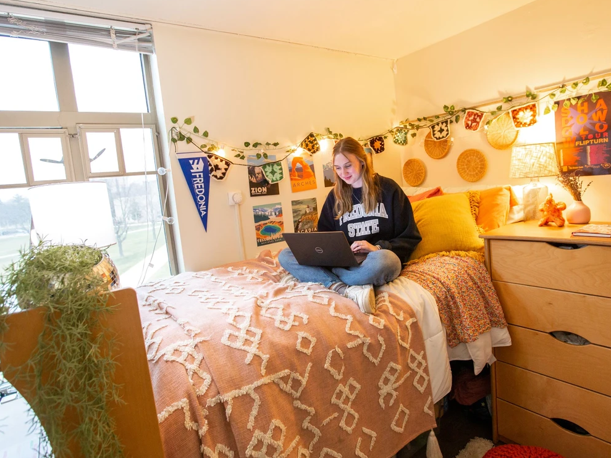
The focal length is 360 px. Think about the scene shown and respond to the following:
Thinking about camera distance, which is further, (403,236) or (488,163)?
(488,163)

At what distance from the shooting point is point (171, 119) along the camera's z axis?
2189 mm

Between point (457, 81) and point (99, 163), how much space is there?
8.25 feet

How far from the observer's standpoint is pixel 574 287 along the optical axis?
4.59ft

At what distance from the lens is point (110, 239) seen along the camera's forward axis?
1.78 metres

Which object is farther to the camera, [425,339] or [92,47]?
[92,47]

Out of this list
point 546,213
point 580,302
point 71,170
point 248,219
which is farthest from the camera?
point 248,219

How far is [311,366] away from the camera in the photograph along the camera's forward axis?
1.18 metres

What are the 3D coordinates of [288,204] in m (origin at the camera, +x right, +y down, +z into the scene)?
(-0.12, -0.19, 2.67)

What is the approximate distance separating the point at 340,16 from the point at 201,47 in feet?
3.00

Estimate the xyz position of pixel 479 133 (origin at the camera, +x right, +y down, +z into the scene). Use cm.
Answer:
(127, -70, 249)

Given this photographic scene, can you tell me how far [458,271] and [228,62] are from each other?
6.38ft

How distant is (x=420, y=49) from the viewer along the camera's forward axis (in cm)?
284

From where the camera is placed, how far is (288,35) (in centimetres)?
247

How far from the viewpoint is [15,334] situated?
2.25ft

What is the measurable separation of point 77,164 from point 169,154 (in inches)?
19.6

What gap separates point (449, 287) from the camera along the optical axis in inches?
61.1

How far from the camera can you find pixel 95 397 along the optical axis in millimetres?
715

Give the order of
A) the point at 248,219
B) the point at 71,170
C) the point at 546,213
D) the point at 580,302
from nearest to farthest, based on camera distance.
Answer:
1. the point at 580,302
2. the point at 546,213
3. the point at 71,170
4. the point at 248,219

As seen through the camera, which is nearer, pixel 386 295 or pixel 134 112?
pixel 386 295

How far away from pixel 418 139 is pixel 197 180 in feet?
6.07

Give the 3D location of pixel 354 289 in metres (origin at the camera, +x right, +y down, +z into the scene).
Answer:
(0.21, 0.25, 1.47)

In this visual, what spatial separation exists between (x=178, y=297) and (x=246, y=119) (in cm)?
135
